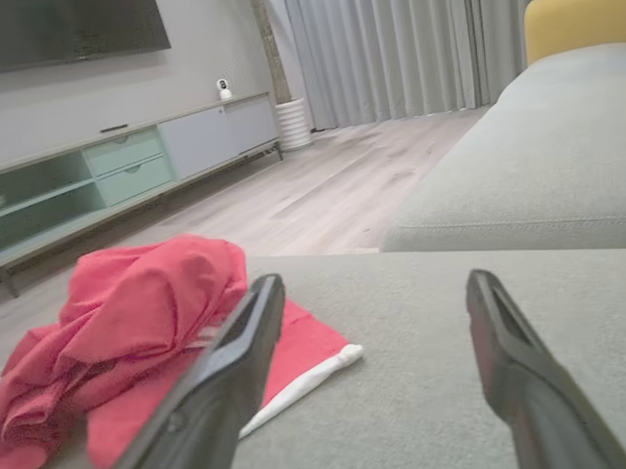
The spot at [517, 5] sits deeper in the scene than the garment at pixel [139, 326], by 2.82 meters.
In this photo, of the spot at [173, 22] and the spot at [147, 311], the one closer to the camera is the spot at [147, 311].
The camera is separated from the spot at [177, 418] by 0.07 meters.
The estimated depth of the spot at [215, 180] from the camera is 3.25 meters.
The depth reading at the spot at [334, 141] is 3.58 meters.
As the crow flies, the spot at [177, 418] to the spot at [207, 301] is 0.29 meters.
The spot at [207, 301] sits 0.35 meters from the camera.
